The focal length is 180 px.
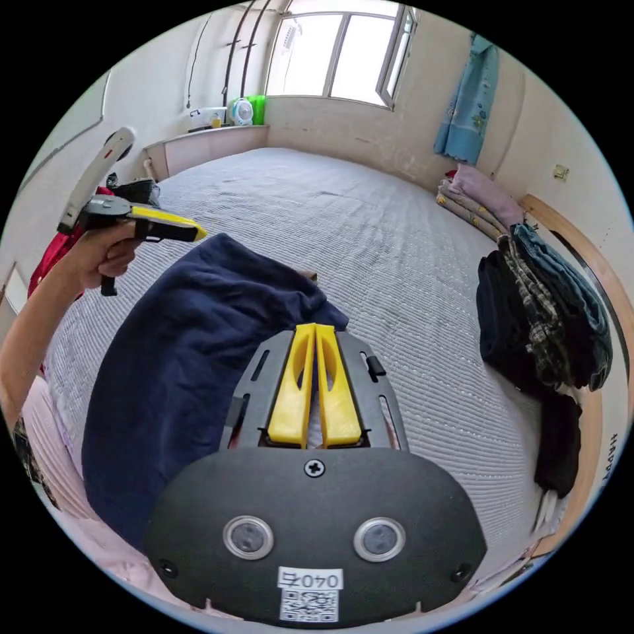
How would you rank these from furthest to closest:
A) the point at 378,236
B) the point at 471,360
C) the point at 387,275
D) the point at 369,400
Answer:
1. the point at 378,236
2. the point at 387,275
3. the point at 471,360
4. the point at 369,400

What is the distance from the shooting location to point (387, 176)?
1.051 metres

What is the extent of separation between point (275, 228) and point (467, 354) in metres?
0.497

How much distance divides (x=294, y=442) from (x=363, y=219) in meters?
0.598

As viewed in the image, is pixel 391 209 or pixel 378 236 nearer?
pixel 378 236

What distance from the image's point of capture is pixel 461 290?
1.296ft

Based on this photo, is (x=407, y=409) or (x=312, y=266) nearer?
(x=407, y=409)

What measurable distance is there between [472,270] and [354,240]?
0.436 metres

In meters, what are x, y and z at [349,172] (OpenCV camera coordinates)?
(0.204, -0.924, 0.900)

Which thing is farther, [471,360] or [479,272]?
[479,272]

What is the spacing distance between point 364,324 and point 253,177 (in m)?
0.823

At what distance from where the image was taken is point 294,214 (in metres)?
0.465

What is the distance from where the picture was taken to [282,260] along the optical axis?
0.340 m

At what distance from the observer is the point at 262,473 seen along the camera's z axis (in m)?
0.042

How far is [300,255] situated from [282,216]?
184 mm

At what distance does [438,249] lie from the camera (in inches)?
19.60

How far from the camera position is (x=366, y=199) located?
2.065ft

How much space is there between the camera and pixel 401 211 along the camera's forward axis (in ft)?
2.077

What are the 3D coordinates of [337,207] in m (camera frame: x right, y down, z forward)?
(0.070, -0.376, 0.529)

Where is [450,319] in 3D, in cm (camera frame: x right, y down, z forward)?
(28.0, -1.0, 32.7)

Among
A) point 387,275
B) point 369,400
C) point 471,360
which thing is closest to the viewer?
point 369,400

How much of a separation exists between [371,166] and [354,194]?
99.0 cm

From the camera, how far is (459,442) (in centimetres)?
18.9
